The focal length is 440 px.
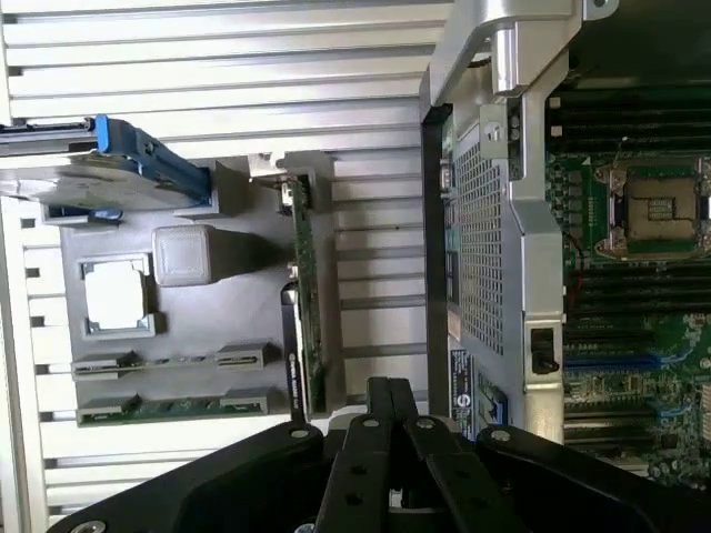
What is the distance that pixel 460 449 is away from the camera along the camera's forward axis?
0.098m

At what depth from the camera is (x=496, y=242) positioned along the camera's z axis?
217 mm

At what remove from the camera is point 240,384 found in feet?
1.151

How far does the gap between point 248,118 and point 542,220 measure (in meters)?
0.255

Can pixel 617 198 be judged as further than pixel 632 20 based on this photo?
Yes

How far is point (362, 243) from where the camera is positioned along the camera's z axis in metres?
0.356

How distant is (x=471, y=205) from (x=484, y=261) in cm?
4.2

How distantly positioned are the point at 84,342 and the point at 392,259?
258 mm

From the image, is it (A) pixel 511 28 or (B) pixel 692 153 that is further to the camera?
(B) pixel 692 153

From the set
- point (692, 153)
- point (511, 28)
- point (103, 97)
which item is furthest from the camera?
point (103, 97)

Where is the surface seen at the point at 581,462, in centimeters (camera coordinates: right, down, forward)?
(4.9, 4.1, 9.3)

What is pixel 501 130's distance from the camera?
0.196m

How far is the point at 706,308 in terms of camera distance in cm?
33.3

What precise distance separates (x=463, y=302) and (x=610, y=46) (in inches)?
7.03

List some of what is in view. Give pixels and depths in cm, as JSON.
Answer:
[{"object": "ram", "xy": [172, 410], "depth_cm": 34.2}, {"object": "holder", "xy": [201, 368], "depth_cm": 35.1}]

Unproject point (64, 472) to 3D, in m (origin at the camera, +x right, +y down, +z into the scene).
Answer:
(-0.242, 0.168, 0.361)

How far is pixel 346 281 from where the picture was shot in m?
0.357

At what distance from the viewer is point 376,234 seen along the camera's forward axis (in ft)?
1.167
